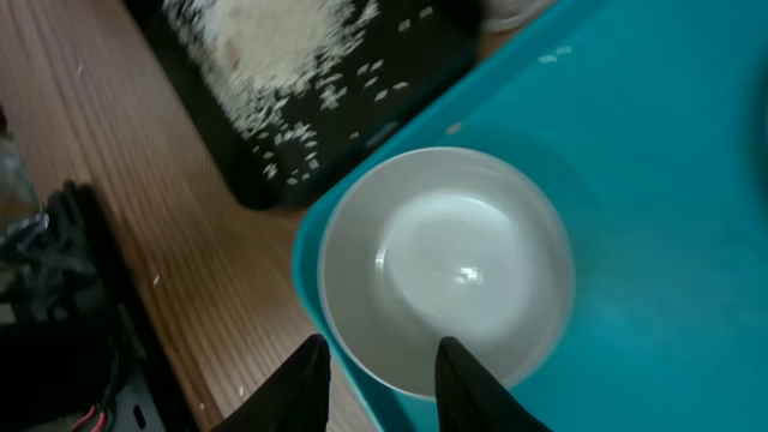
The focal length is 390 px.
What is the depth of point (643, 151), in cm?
20.9
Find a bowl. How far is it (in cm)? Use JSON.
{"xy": [447, 264], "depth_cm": 22.8}
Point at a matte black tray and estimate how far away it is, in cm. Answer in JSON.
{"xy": [425, 53], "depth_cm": 25.8}
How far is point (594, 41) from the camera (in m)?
0.225
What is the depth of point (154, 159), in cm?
32.4
